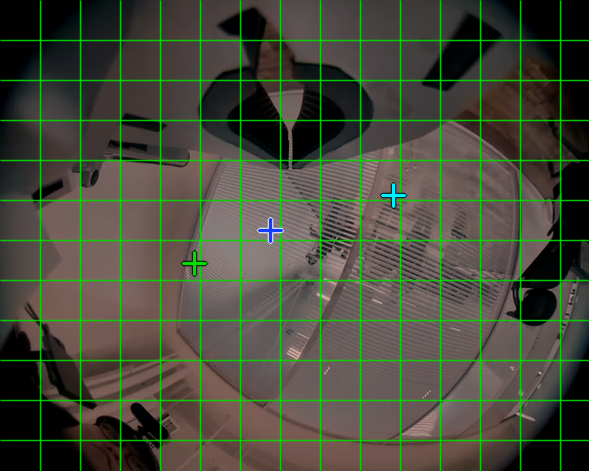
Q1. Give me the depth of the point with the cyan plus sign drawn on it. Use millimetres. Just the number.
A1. 563

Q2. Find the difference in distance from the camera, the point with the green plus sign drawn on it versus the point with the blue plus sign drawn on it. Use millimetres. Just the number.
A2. 204

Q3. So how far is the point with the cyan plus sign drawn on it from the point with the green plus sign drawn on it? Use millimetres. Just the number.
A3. 1377

